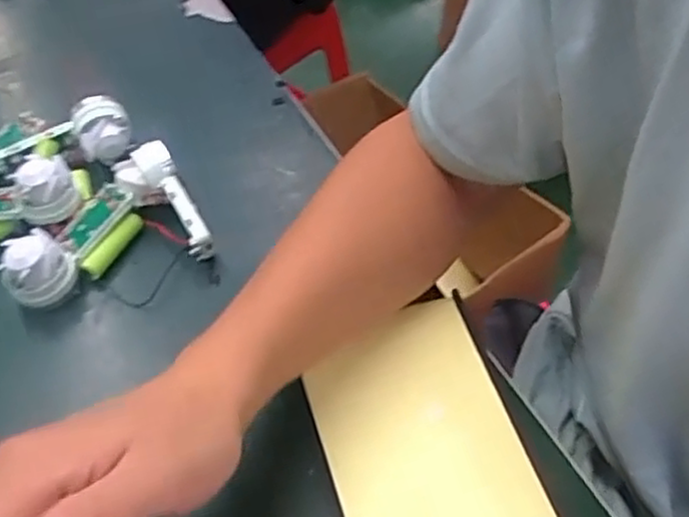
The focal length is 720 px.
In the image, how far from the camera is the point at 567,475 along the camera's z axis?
15.20 inches

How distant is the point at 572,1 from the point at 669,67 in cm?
4.4

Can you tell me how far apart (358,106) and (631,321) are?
0.804 m

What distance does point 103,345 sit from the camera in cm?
42.5

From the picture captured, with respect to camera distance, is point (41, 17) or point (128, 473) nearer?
point (128, 473)

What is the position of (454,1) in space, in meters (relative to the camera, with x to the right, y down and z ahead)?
(0.251, -0.591, 1.675)

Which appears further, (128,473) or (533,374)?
(533,374)

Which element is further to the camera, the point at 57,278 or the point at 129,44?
the point at 129,44

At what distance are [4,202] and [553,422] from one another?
0.390 meters

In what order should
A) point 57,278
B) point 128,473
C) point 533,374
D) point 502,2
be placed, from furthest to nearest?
point 533,374, point 57,278, point 502,2, point 128,473

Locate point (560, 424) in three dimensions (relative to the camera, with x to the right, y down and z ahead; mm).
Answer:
(145, 112, 487)

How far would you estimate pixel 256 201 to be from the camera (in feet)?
1.598

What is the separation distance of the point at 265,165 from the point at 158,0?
0.248m

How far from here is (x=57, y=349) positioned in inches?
16.77

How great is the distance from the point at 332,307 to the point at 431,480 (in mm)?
112

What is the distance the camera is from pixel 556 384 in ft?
1.653

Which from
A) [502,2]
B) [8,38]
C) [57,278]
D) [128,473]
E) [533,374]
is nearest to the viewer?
[128,473]

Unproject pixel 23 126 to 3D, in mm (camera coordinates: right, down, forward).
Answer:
(-233, -96, 516)

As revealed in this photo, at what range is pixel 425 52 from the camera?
1924 mm

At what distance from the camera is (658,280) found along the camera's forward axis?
312 millimetres

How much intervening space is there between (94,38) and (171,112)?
136 mm

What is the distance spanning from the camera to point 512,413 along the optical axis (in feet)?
1.316

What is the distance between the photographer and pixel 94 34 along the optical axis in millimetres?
617
